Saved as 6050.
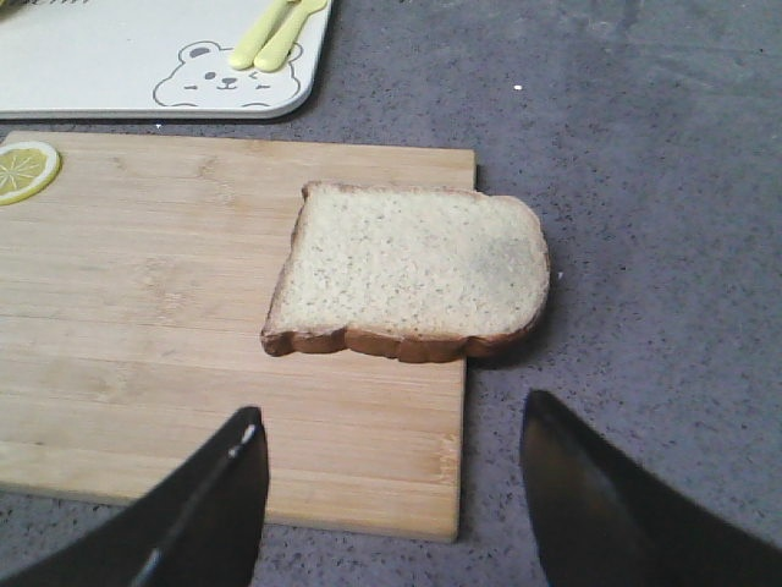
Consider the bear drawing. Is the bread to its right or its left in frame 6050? right
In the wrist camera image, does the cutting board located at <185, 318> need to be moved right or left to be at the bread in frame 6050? right
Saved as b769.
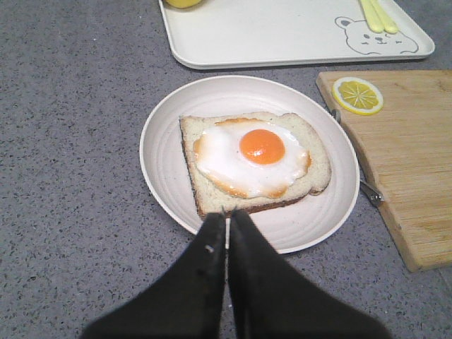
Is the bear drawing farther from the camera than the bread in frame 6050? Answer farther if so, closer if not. farther
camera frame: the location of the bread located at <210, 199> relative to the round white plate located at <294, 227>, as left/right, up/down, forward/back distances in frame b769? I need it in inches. left 2.8 / up 1.0 / back 0.4
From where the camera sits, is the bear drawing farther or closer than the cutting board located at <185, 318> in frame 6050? farther
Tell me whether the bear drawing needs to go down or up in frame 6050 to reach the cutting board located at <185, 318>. down
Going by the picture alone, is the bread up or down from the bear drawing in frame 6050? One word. down
